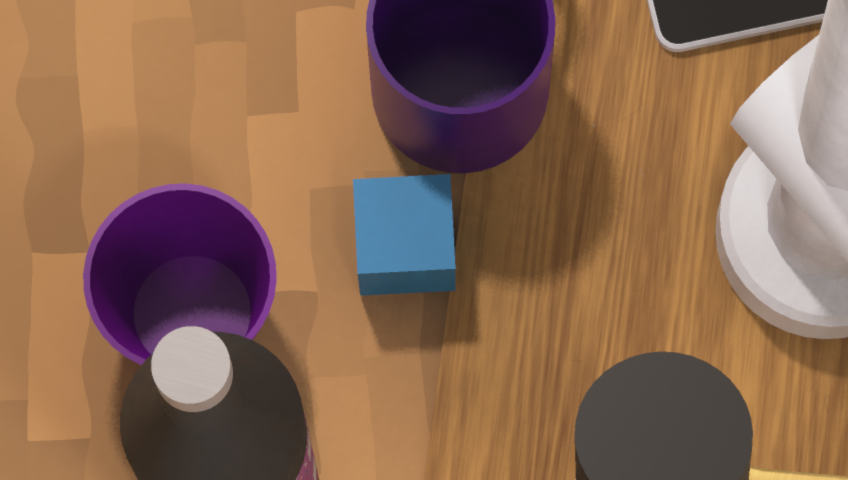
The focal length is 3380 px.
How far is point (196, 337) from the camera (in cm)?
128.3
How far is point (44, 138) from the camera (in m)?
1.61
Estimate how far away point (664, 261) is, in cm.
159.6
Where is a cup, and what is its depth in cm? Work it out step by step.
Location: (178, 268)
Edge pixels: (84, 290), (271, 248)
Span in pixels = √((271 - 84)² + (290 - 248)²) = 192 px
Actual span ≈ 8.6 cm
Depth = focal length · actual span / span in pixels = 3380 · 8.6 / 192 = 151.4 cm
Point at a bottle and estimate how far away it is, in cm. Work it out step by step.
Location: (215, 412)
Edge pixels: (122, 403), (301, 403)
Span in pixels = 301 - 122 = 179 px
Actual span ≈ 7.4 cm
Depth = focal length · actual span / span in pixels = 3380 · 7.4 / 179 = 139.7 cm
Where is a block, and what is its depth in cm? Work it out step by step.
Location: (404, 234)
Edge pixels: (356, 237), (452, 232)
Span in pixels = √((452 - 356)² + (237 - 232)²) = 96 px
Actual span ≈ 4.4 cm
Depth = focal length · actual span / span in pixels = 3380 · 4.4 / 96 = 154.9 cm
